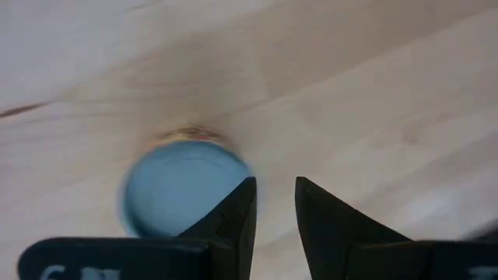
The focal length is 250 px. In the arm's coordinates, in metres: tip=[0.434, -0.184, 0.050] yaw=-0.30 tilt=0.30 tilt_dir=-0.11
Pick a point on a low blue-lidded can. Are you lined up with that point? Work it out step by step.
Low blue-lidded can: pixel (185, 175)
Spot straight below the gripper: (244, 151)
Offset right in the picture ≈ -0.036 m
Offset up in the picture ≈ -0.005 m
Picture right, in the arm's axes = (cos(yaw), sin(yaw)) = (cos(-0.30), sin(-0.30)) = (0.955, -0.296)
Picture up, in the arm's axes = (-sin(yaw), cos(yaw)) = (0.296, 0.955)
Move = offset right × picture right + offset up × picture up = -0.036 × (0.955, -0.296) + (-0.005) × (0.296, 0.955) = (-0.036, 0.006) m
Target = tip + move = (0.434, -0.184) + (-0.036, 0.006) = (0.398, -0.178) m
Length of the move = √((-0.036)² + 0.006²) = 0.036 m
Lined up (within 0.02 m)? 0.036 ≥ 0.02, so no
